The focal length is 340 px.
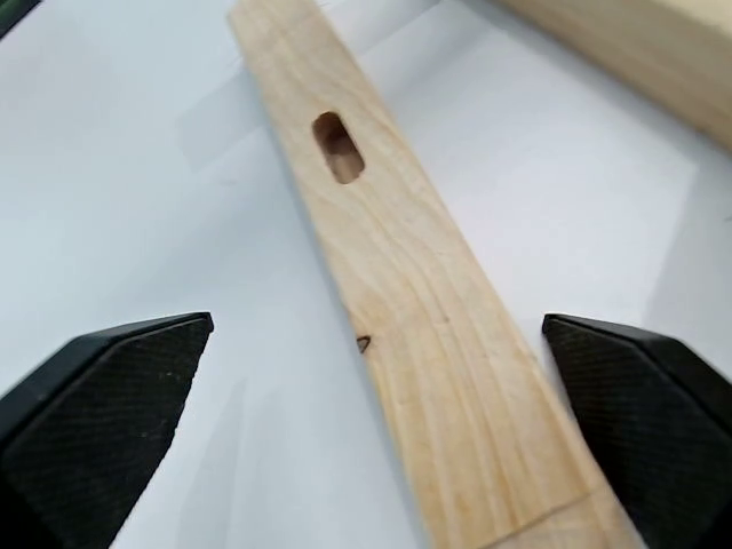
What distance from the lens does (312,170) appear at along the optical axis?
4.64 inches

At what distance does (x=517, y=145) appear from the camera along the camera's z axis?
4.75 inches

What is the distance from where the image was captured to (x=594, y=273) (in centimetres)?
10.1

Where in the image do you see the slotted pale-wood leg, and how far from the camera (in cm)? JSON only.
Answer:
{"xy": [389, 286], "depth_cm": 9.6}

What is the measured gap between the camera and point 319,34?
141 mm

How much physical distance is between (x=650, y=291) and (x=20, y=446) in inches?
5.41

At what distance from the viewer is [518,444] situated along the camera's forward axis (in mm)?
75

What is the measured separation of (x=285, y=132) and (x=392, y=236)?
2.57 inches

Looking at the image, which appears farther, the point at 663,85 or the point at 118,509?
the point at 663,85

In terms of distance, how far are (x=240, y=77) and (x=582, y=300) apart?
189 mm

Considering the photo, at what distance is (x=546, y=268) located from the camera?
10.5 cm

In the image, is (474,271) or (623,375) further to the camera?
(474,271)

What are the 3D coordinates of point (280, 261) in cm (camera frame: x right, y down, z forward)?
(-3.6, -1.5, 13.5)

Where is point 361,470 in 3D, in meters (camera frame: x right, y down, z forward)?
(-0.003, 0.050, 0.101)

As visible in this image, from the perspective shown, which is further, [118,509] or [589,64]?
[589,64]

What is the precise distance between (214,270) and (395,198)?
0.279 feet

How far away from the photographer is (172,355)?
8.1 centimetres

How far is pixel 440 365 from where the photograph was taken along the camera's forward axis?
0.085 m
